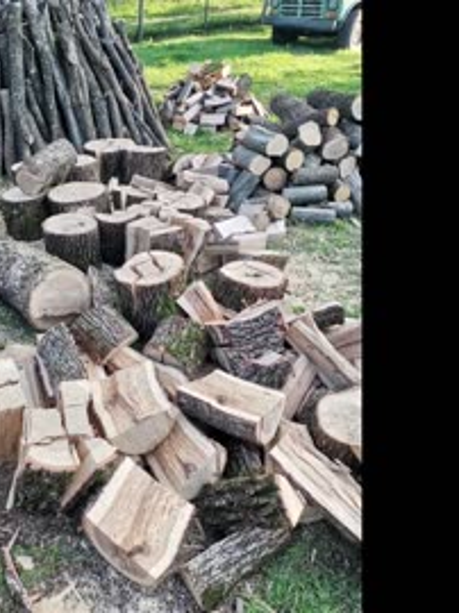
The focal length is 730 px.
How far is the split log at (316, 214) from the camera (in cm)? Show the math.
Edge pixels: (289, 215), (337, 215)
Actual size ≈ 38.3 cm
Size in the image = 337 - 289 = 48 px
Depth = focal length * actual size / size in the image = 730 * 38.3 / 48 = 582.5 cm
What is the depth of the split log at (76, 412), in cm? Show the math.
Edge pixels: (74, 380), (78, 439)
Actual size ≈ 24.1 cm
Size in the image = sqrt((78 - 74)^2 + (439 - 380)^2) = 59 px
Depth = focal length * actual size / size in the image = 730 * 24.1 / 59 = 298.2 cm
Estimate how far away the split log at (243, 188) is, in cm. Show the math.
Edge pixels: (252, 172), (230, 209)
Actual size ≈ 34.5 cm
Size in the image = sqrt((252 - 230)^2 + (209 - 172)^2) = 43 px
Depth = focal length * actual size / size in the image = 730 * 34.5 / 43 = 585.7 cm
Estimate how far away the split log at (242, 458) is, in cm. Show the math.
Edge pixels: (225, 466), (265, 466)
Actual size ≈ 15.7 cm
Size in the image = 265 - 225 = 40 px
Depth = focal length * actual size / size in the image = 730 * 15.7 / 40 = 286.5 cm
